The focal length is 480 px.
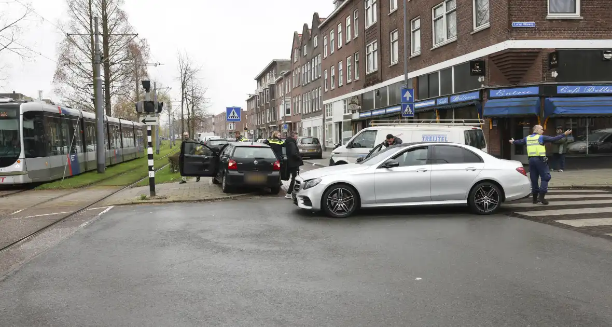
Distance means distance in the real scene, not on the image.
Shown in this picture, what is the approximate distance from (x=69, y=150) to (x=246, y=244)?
1375cm

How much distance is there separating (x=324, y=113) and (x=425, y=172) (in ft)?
113

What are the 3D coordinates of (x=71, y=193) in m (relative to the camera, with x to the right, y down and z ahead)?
(-6.85, 0.89, 14.15)

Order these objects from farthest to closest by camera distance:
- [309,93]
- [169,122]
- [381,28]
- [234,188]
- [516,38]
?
1. [169,122]
2. [309,93]
3. [381,28]
4. [516,38]
5. [234,188]

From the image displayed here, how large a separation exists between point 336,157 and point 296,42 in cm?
4178

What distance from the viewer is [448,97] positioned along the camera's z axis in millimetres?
22141

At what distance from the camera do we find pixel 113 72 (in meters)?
32.2

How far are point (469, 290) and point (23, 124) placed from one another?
1500cm

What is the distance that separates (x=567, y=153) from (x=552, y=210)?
10.2 meters

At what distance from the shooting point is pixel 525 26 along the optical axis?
18.1m

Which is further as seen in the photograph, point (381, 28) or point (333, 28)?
point (333, 28)

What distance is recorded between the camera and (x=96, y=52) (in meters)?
20.4

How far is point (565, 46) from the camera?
60.0 feet

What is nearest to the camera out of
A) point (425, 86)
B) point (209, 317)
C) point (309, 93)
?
point (209, 317)

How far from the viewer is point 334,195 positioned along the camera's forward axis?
925 centimetres

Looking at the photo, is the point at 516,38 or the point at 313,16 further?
the point at 313,16

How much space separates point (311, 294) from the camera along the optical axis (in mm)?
4691

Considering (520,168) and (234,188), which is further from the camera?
(234,188)

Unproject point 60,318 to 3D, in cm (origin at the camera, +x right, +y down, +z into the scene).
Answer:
(-207, 131, 409)

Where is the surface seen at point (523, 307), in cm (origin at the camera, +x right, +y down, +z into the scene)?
(193, 128, 430)

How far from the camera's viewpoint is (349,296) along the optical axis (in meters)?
4.64

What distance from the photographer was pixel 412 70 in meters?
26.3

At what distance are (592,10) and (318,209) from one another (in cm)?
1545
